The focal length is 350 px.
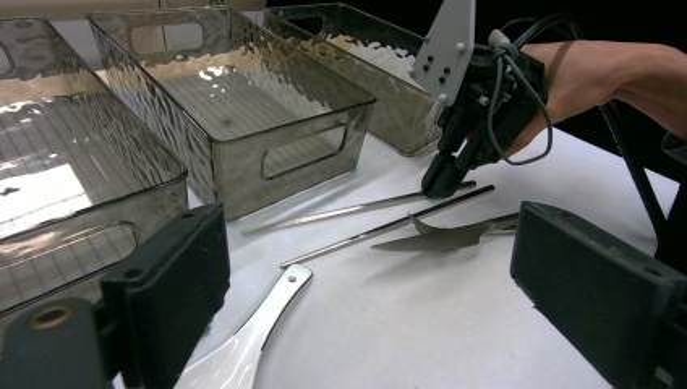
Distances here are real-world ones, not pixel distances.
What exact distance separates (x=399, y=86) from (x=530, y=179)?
18.9 centimetres

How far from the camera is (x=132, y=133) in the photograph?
241 mm

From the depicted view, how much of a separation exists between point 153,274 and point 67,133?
1.097ft

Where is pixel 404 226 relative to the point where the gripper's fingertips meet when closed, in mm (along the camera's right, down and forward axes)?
(43, 20, 193)

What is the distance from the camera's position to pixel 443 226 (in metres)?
0.315

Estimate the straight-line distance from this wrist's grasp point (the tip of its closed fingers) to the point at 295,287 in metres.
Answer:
0.136

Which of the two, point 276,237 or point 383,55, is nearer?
point 276,237

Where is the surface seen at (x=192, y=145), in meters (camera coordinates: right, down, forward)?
(-0.109, -0.036, 0.252)

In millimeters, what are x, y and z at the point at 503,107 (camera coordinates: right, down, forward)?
(120, -66, 264)

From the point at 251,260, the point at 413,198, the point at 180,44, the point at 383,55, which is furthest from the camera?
the point at 383,55

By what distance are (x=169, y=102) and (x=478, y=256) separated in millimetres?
272

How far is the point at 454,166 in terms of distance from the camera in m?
0.316

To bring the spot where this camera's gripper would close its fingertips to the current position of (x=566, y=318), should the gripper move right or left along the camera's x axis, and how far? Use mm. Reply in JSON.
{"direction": "right", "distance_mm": 39}

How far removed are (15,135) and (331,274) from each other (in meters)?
0.295

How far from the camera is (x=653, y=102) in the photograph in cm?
25.7

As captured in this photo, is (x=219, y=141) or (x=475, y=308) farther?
(x=475, y=308)

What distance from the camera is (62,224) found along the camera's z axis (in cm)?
15.7

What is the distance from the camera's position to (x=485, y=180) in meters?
0.384

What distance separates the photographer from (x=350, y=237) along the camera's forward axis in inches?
11.20

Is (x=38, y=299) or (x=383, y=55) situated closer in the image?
(x=38, y=299)

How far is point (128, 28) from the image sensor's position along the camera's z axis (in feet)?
1.221

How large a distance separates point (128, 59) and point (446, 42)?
10.02 inches

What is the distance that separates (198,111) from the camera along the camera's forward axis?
0.380 metres

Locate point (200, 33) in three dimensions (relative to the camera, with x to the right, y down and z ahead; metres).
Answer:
(-0.175, -0.197, 0.426)

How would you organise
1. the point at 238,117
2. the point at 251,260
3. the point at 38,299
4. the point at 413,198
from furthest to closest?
the point at 238,117 > the point at 413,198 > the point at 251,260 > the point at 38,299

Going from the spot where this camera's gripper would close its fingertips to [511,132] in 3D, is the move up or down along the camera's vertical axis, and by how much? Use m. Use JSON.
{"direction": "up", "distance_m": 0.056}

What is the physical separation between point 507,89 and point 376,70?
0.157m
